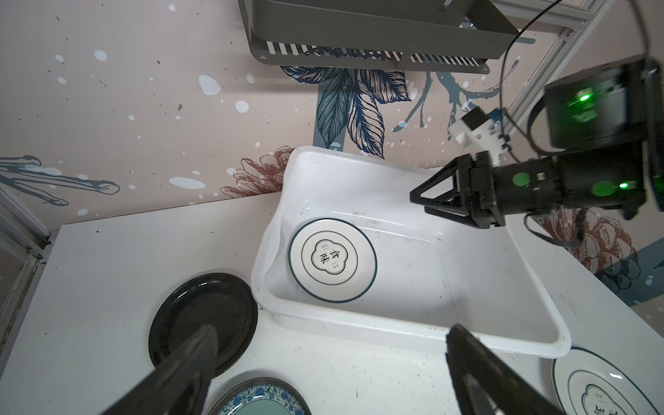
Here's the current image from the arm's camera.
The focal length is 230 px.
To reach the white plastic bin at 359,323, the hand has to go right.
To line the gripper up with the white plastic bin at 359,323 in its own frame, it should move 3.6 centimeters to the right and 15.2 centimeters down.
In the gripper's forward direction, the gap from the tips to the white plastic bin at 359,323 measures 12.2 centimeters.
